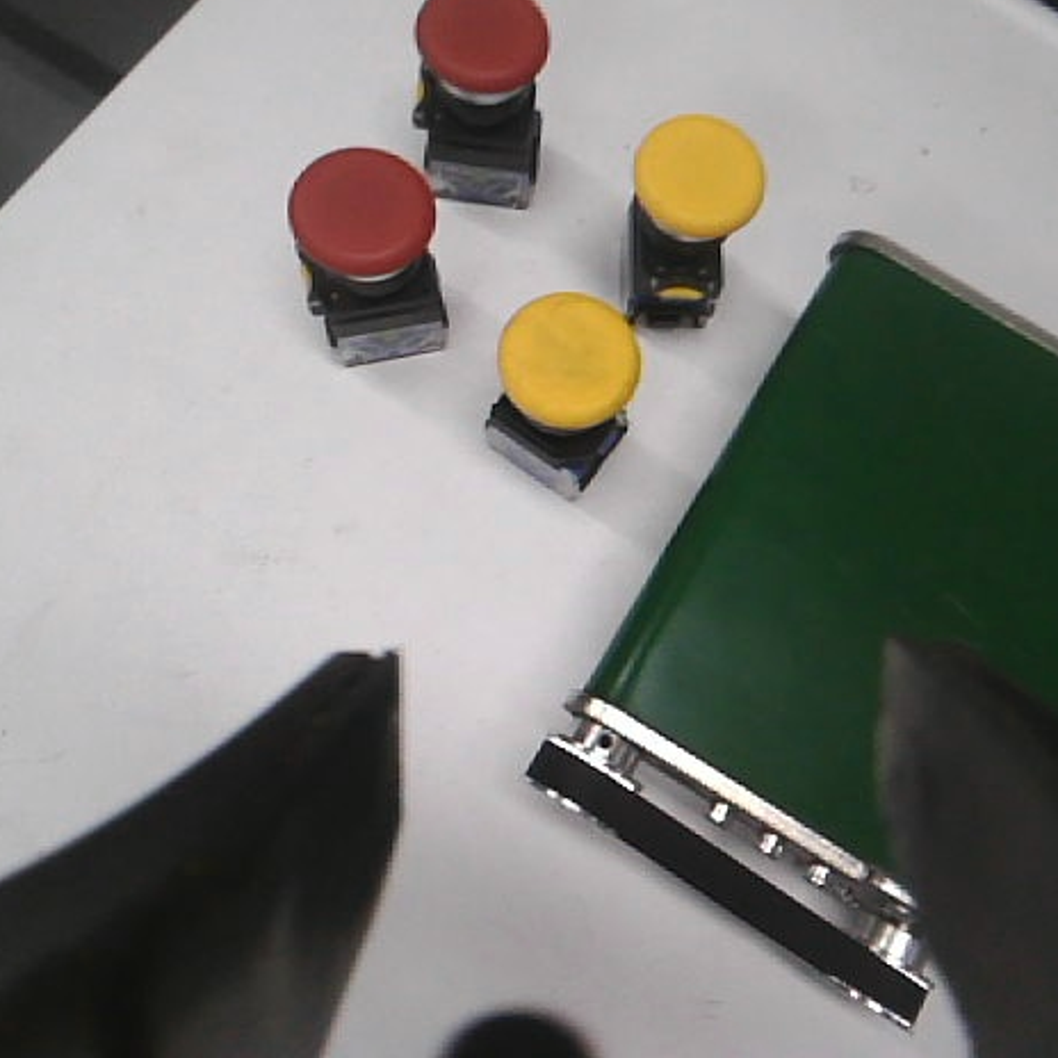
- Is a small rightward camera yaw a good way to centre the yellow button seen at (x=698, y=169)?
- yes
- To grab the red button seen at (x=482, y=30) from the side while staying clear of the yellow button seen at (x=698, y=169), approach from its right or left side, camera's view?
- left
